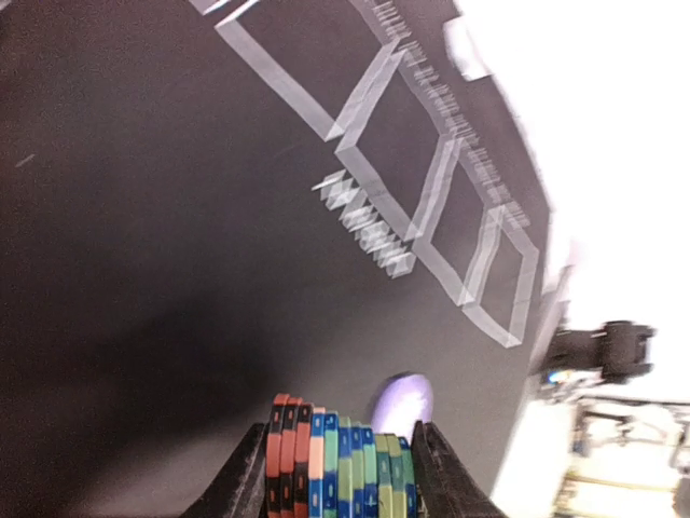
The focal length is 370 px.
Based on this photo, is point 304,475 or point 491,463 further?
point 491,463

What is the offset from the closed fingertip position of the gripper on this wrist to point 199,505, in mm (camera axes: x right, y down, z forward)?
(-27, -4, -39)

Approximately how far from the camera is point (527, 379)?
0.374 m

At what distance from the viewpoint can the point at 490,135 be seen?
0.312 m

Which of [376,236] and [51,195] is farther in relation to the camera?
[376,236]

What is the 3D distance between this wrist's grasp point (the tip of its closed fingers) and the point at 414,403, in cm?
12.2

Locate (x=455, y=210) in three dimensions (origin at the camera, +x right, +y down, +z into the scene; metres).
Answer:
(0.080, -0.031, 0.250)

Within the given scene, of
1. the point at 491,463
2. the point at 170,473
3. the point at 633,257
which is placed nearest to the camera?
the point at 170,473

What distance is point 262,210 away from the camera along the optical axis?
5.37 inches

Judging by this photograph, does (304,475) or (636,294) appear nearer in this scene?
(304,475)

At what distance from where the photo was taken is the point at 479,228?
10.86 inches

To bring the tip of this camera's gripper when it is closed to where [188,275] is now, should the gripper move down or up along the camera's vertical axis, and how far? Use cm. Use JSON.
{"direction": "up", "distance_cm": 4.5}

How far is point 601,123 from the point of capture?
44.4cm

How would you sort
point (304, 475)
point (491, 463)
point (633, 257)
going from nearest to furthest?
point (304, 475) < point (491, 463) < point (633, 257)

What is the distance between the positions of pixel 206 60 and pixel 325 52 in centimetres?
6.7

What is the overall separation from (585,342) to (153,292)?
522 mm

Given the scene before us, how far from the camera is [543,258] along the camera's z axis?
1.361 feet

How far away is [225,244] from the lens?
125 mm

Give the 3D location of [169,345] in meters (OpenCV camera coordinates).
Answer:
(-0.056, 0.029, 0.107)

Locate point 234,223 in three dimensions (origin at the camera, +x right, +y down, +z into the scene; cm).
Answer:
(-3.9, -1.1, 12.8)

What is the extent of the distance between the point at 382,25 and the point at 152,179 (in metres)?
0.176

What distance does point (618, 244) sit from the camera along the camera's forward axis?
1.781 feet

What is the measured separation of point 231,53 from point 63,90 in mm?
67

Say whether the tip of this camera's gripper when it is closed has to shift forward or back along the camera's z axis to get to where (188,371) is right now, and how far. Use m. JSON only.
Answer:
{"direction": "forward", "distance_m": 0.018}

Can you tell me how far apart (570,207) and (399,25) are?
19.94 inches

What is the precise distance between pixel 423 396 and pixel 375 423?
4.7cm

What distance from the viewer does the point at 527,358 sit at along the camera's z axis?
36.5cm
